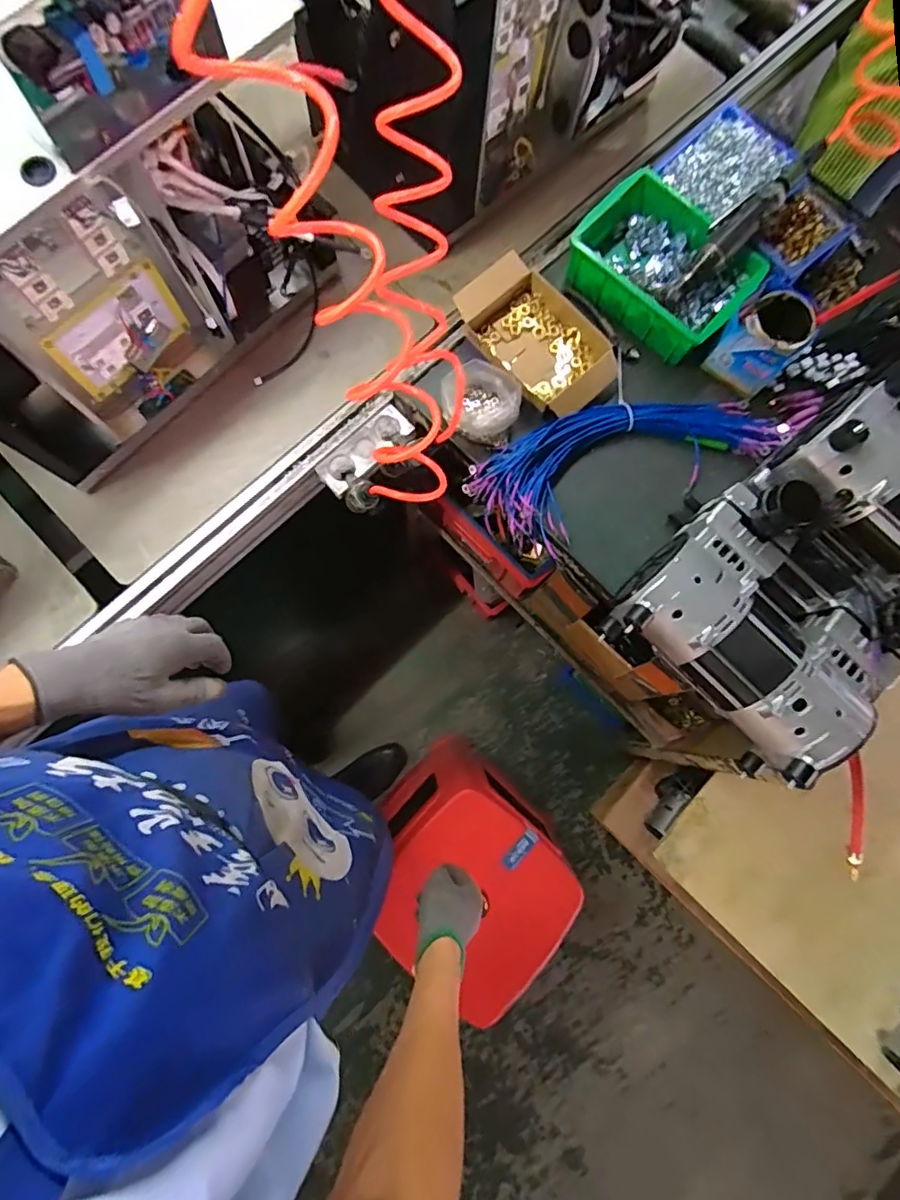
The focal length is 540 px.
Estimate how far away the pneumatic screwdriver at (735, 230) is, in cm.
77.4
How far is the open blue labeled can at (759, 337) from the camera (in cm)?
77.8
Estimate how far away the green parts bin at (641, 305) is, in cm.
84.1
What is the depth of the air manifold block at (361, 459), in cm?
80.6
